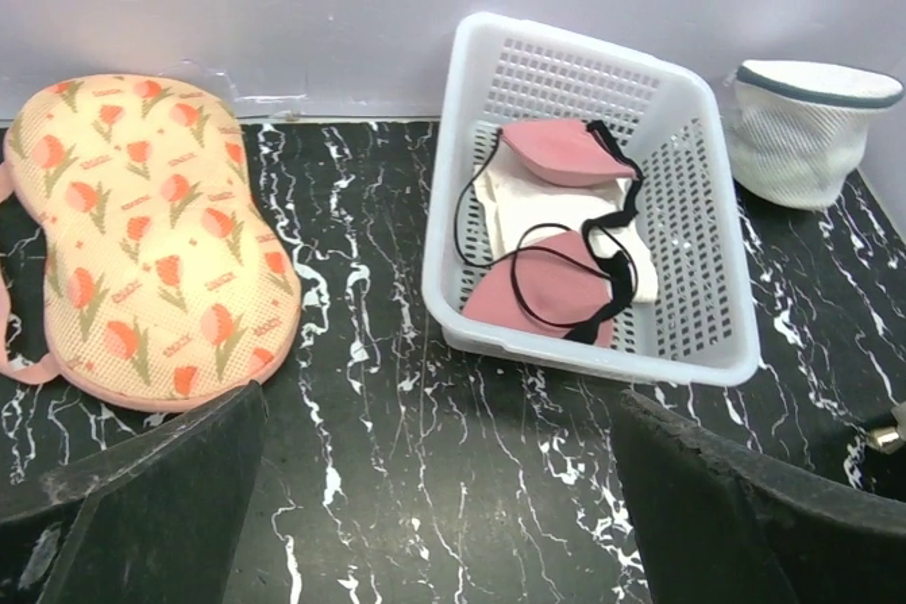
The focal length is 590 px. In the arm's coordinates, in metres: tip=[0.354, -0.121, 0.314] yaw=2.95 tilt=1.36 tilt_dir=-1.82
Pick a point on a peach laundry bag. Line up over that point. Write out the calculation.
Peach laundry bag: pixel (139, 230)
Going straight down, the gripper lands at: (337, 550)
Offset right in the image ≈ -0.166 m
Offset up in the image ≈ 0.207 m
Image right, in the arm's axes = (cos(yaw), sin(yaw)) = (cos(2.95), sin(2.95)) = (-0.982, 0.190)
Image up, in the arm's axes = (-sin(yaw), cos(yaw)) = (-0.190, -0.982)
Move = offset right * image right + offset up * image up = -0.166 * (-0.982, 0.190) + 0.207 * (-0.190, -0.982) = (0.124, -0.235) m
New position = tip + move = (0.354, -0.121) + (0.124, -0.235) = (0.478, -0.356) m
Length of the move = sqrt(0.124^2 + (-0.235)^2) = 0.266 m
Lined up before moving (within 0.02 m)? 0.266 >= 0.02, so no
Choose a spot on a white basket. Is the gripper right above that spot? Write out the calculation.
White basket: pixel (597, 357)
Going straight down, the gripper lands at: (337, 550)
Offset right in the image ≈ 0.159 m
Offset up in the image ≈ 0.119 m
Image right, in the arm's axes = (cos(yaw), sin(yaw)) = (cos(2.95), sin(2.95)) = (-0.982, 0.190)
Image up, in the arm's axes = (-sin(yaw), cos(yaw)) = (-0.190, -0.982)
Move = offset right * image right + offset up * image up = 0.159 * (-0.982, 0.190) + 0.119 * (-0.190, -0.982) = (-0.179, -0.087) m
New position = tip + move = (0.354, -0.121) + (-0.179, -0.087) = (0.175, -0.208) m
Length of the move = sqrt((-0.179)^2 + (-0.087)^2) = 0.199 m
Lined up (within 0.02 m)? 0.199 >= 0.02, so no
